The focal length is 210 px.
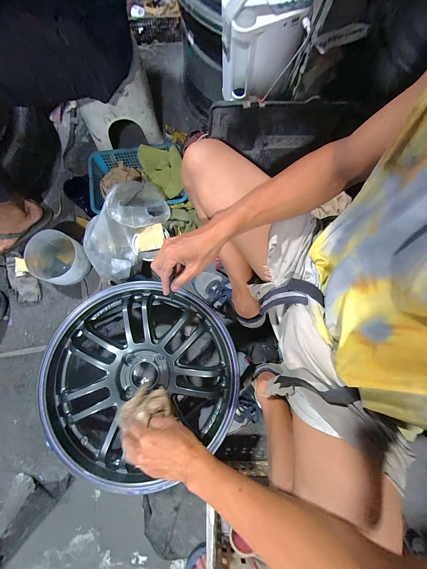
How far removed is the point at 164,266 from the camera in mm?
350

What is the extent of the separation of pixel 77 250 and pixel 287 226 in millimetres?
584

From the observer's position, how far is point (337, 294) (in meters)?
0.325

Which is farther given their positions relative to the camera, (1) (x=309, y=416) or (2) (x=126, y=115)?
(2) (x=126, y=115)

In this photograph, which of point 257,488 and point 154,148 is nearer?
point 257,488

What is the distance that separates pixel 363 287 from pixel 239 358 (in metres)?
0.457

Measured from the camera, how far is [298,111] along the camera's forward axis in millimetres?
427

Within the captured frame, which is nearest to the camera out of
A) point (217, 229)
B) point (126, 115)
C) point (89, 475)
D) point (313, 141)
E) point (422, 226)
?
point (422, 226)

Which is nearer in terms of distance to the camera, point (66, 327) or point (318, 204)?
point (318, 204)

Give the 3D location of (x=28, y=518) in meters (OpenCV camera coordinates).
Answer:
(-0.485, 0.612, 0.536)

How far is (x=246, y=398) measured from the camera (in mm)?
563

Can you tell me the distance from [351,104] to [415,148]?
0.348m

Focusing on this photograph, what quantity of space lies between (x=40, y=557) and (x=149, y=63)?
162.5 cm

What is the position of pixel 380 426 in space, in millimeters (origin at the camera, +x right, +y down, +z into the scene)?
(254, 216, 312)

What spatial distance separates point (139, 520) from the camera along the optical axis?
590 mm

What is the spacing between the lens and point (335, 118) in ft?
1.502

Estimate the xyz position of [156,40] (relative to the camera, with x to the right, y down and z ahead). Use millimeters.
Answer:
(-211, -904, 771)

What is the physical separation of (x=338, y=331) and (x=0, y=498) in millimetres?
961

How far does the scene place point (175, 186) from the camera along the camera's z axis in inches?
25.52

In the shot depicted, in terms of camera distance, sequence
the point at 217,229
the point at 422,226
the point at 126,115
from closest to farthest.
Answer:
the point at 422,226 → the point at 217,229 → the point at 126,115

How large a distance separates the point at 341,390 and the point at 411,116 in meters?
0.347

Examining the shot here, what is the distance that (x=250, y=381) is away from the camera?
581mm

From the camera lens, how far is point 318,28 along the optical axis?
1.105 ft
